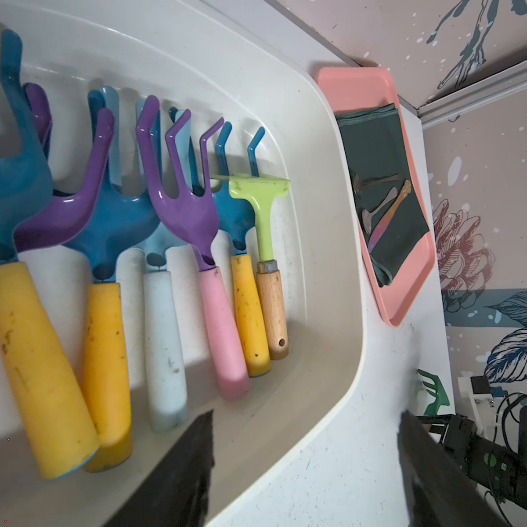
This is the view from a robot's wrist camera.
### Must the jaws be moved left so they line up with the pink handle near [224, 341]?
yes

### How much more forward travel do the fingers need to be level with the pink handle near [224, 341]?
0.118 m

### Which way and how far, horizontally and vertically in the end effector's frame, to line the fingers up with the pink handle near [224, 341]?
0.064 m to the left; 0.072 m down

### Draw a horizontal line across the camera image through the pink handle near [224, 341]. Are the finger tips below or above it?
below

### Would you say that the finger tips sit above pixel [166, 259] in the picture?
no

